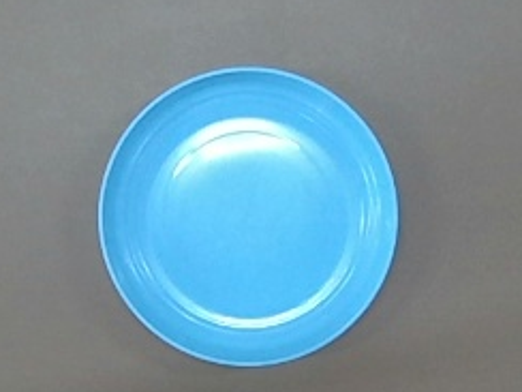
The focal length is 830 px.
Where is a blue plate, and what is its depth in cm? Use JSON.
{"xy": [251, 215], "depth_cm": 56.6}
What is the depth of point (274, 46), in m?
0.559
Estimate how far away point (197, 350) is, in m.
0.559
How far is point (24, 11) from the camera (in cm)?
55.5
